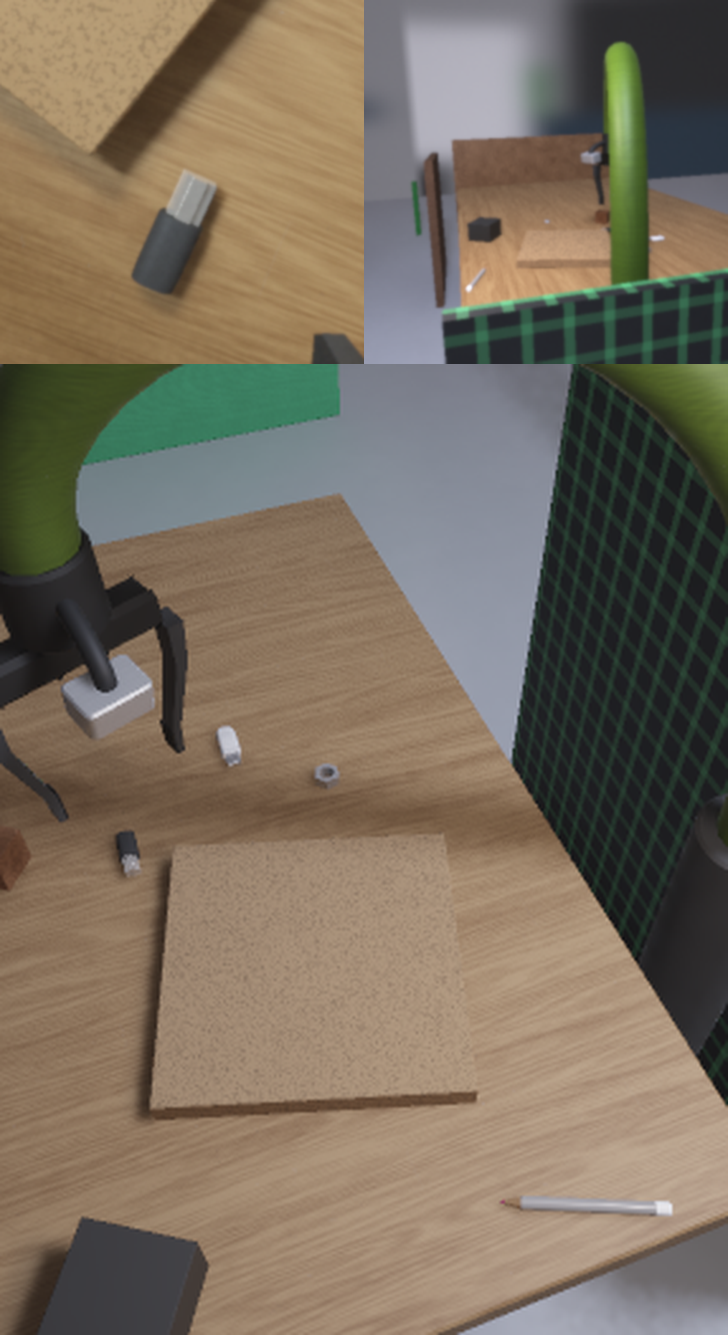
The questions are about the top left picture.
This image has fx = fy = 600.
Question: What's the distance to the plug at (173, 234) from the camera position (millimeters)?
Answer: About 196 mm

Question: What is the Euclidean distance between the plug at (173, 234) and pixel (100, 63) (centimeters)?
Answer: About 6 cm

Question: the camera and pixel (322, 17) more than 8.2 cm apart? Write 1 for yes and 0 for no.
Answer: 1

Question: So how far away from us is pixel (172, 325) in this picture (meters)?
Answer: About 0.22 m

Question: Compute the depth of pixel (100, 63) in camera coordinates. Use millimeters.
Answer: About 178 mm

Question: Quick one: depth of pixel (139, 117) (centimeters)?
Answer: About 20 cm

